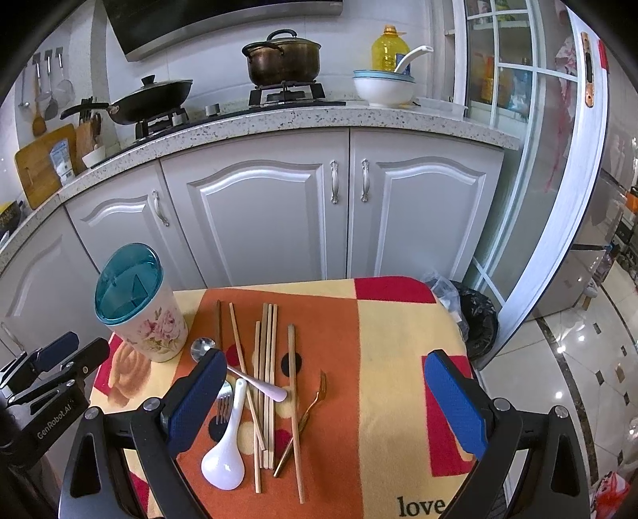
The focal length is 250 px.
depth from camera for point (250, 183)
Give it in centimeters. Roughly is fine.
52 cm.
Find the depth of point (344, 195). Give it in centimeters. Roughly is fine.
56 cm.
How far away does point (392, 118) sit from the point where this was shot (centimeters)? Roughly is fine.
41 cm.
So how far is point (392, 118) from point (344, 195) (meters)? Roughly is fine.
0.22 m.
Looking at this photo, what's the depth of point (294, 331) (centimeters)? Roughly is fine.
34 cm.
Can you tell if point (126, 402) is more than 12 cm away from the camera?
Yes.
